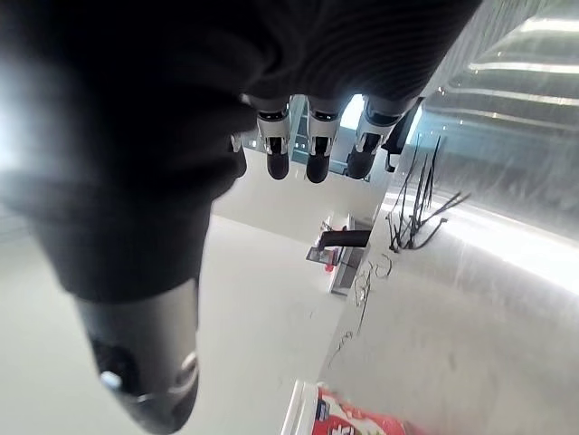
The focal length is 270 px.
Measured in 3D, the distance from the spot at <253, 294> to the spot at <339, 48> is 1488 millimeters.
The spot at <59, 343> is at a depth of 1036 millimeters.
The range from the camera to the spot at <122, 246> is 56 millimeters.
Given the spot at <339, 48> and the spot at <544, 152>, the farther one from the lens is the spot at <544, 152>.
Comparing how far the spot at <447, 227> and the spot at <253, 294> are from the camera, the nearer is the spot at <447, 227>.
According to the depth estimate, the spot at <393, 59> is 74 millimeters from the camera.
